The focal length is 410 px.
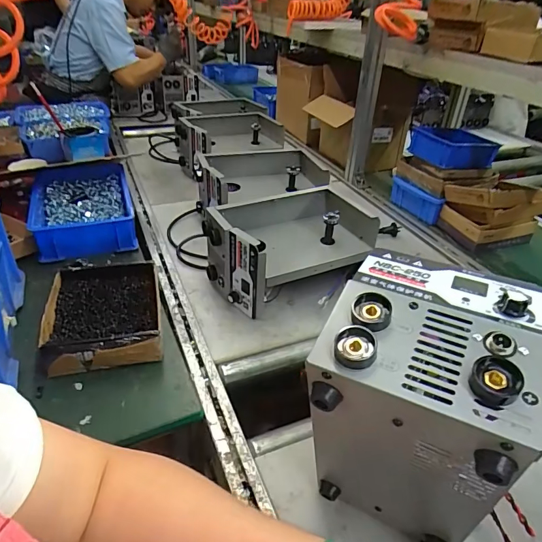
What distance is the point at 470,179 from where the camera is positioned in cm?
100.6

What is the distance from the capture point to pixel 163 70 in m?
1.613

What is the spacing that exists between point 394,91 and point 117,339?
942mm

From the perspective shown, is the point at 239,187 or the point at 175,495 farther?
the point at 239,187

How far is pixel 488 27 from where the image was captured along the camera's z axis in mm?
820

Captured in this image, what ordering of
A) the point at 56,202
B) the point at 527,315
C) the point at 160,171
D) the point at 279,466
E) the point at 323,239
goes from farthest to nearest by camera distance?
the point at 160,171, the point at 56,202, the point at 323,239, the point at 279,466, the point at 527,315

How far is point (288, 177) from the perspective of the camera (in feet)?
3.319

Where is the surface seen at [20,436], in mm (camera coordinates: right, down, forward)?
(-153, 101, 250)

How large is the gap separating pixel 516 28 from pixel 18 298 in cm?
109.7

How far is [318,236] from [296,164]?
0.877 ft

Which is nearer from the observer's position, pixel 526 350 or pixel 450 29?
pixel 526 350

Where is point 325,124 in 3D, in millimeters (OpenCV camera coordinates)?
(173, -466, 1303)

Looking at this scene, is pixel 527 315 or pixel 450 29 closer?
pixel 527 315

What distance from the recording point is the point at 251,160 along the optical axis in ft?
3.333

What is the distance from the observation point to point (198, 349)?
674 millimetres

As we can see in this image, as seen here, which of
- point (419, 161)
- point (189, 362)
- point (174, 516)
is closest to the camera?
point (174, 516)

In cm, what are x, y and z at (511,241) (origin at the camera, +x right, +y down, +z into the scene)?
(57.1, -6.9, 97.3)

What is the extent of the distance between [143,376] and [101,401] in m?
0.065

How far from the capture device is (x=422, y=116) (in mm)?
1720

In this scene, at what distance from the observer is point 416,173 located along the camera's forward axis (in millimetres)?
1047

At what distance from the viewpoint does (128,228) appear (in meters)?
0.847

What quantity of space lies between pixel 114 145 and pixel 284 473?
1.347 meters

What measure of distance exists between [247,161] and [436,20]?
509mm
